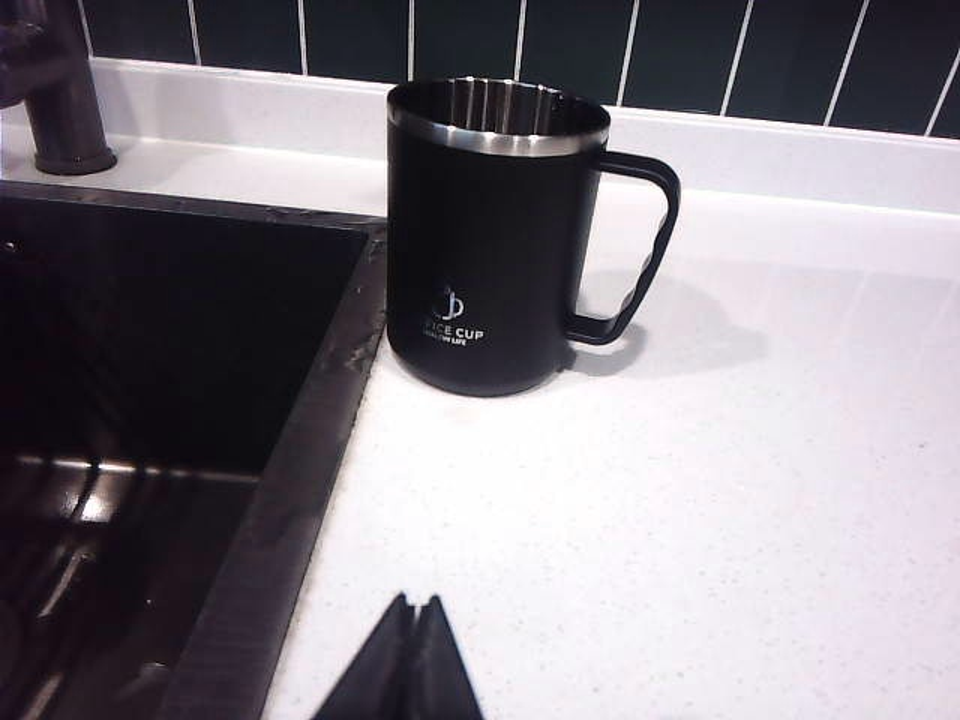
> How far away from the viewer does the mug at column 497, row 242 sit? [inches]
I'd estimate 9.7 in.
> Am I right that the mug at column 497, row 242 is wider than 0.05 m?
yes
